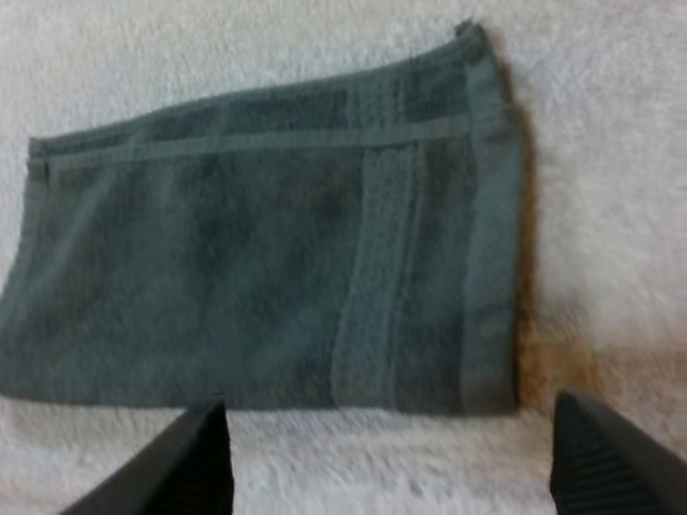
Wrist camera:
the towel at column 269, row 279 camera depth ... 29.0 cm.
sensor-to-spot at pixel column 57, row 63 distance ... 38.8 cm.
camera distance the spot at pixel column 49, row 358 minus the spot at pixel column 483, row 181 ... 8.5 cm.
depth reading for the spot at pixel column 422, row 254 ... 25.8 cm.
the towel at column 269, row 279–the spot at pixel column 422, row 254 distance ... 7.2 cm.
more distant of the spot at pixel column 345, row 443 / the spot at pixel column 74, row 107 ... The spot at pixel column 74, row 107.
